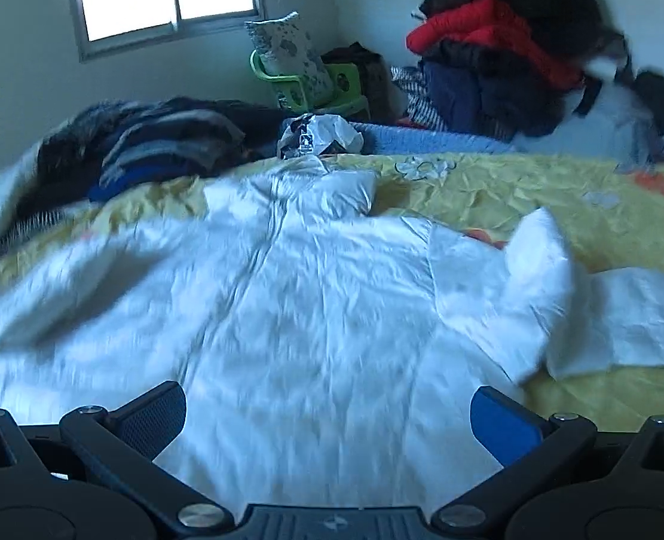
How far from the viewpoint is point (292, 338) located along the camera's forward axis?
0.35 metres

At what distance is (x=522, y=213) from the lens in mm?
520

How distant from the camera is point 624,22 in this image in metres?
1.40

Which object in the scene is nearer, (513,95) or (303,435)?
(303,435)

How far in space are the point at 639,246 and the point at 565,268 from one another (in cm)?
20.1

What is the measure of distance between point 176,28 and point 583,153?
6.535 feet

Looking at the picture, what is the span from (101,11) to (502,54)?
1.80m

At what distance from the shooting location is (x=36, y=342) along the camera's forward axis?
37.5 cm

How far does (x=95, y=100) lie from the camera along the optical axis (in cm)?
181.0

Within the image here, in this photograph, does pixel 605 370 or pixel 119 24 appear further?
pixel 119 24

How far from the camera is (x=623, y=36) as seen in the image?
4.699 feet

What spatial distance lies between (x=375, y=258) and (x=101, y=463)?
0.38 metres

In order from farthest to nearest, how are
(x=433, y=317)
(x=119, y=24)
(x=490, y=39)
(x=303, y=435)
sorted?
(x=119, y=24)
(x=490, y=39)
(x=433, y=317)
(x=303, y=435)

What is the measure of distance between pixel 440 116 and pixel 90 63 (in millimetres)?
1607

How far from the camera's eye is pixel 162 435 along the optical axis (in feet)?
0.35

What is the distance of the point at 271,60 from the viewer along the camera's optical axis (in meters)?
2.01

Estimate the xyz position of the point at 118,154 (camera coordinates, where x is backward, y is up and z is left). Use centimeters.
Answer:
(-79.2, 23.0, 42.1)

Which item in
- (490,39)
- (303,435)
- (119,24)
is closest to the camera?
(303,435)

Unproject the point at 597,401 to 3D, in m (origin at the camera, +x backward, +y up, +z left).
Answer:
(-0.258, -0.089, -0.183)

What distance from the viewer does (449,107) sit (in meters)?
1.47

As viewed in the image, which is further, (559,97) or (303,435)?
(559,97)

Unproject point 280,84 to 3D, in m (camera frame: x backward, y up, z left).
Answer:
(-2.056, 0.915, 0.255)

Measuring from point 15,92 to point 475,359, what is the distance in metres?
2.14
